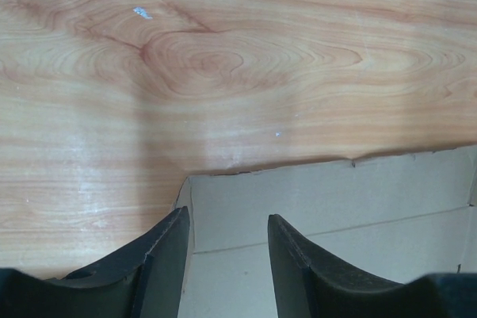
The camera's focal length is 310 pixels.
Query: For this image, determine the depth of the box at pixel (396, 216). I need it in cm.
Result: The camera sees the box at a depth of 26.3 cm.
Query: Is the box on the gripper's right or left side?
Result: For alignment with the box, the direction of travel is right.
